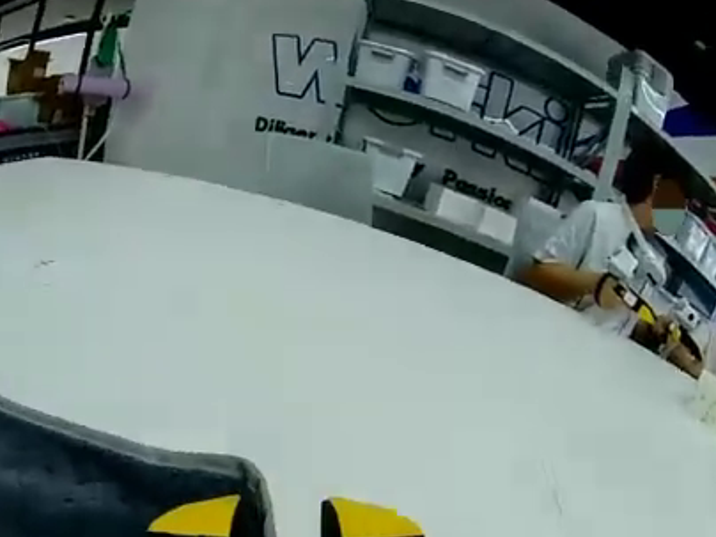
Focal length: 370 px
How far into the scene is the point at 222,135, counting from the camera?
2.24 m

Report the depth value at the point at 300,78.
2.15 m

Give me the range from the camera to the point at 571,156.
2.10 m

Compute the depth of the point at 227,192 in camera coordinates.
0.71 m

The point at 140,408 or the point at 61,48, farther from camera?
the point at 61,48

